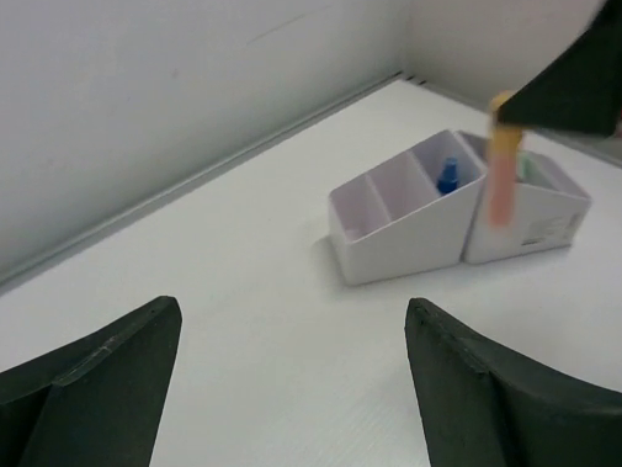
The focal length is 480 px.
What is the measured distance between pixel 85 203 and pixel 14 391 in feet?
2.167

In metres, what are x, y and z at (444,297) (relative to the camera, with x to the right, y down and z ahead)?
(0.150, 0.072, 0.540)

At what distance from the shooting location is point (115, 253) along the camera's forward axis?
2.023 feet

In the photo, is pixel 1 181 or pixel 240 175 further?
pixel 240 175

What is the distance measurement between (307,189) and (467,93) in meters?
0.445

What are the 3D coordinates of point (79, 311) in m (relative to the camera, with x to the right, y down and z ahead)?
(-0.268, 0.090, 0.550)

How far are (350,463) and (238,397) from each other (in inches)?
4.89

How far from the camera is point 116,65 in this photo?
620 millimetres

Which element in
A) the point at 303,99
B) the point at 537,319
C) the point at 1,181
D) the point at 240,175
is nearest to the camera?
the point at 537,319

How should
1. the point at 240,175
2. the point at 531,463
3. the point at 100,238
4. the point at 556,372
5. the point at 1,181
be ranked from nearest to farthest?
the point at 531,463
the point at 556,372
the point at 1,181
the point at 100,238
the point at 240,175

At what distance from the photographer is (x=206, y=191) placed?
0.701 m

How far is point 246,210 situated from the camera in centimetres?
66.7

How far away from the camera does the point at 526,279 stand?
21.85 inches

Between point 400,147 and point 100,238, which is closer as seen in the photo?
point 100,238

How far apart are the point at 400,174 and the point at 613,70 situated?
0.280 metres

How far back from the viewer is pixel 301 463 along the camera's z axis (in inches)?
16.22

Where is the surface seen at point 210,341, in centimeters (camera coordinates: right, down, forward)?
(-10.8, 11.6, 51.1)

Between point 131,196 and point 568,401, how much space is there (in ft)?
2.380

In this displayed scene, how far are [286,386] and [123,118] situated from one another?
0.429 m

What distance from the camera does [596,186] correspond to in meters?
0.673

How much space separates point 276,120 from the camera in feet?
2.792

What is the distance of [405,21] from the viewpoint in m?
0.961

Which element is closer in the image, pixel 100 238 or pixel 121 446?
pixel 121 446
